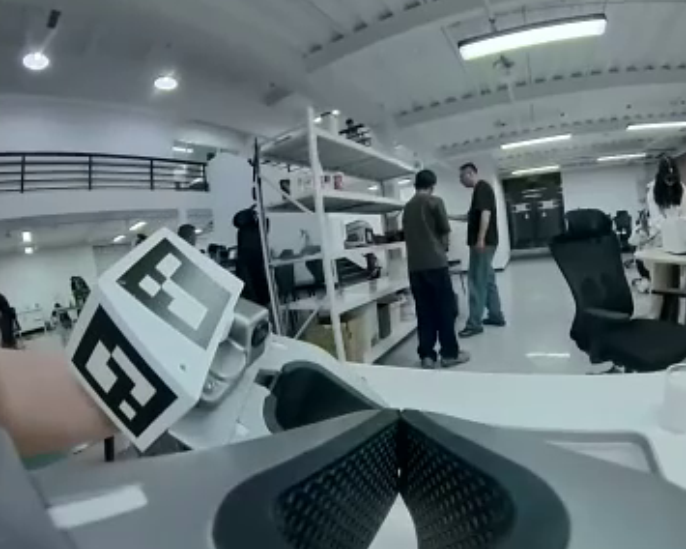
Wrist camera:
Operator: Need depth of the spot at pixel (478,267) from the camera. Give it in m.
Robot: about 2.642 m
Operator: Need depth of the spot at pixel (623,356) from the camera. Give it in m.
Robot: about 0.814 m
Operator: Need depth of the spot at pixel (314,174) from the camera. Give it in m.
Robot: about 1.771 m
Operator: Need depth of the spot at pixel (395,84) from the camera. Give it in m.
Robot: about 2.939 m
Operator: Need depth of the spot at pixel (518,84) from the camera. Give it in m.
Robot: about 2.752 m
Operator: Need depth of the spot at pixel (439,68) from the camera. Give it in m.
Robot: about 2.613 m
